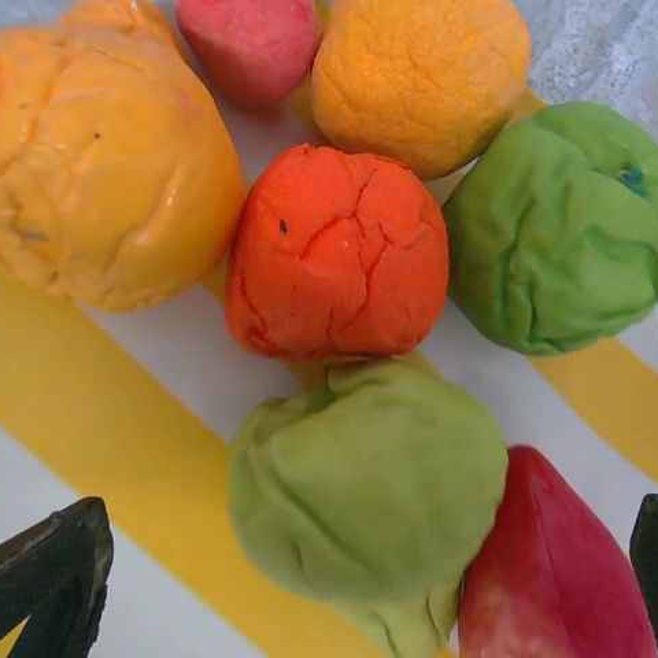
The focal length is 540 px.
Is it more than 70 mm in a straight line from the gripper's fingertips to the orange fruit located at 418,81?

yes

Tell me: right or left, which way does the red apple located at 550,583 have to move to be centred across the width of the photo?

left

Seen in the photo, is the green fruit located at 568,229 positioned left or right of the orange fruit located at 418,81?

right

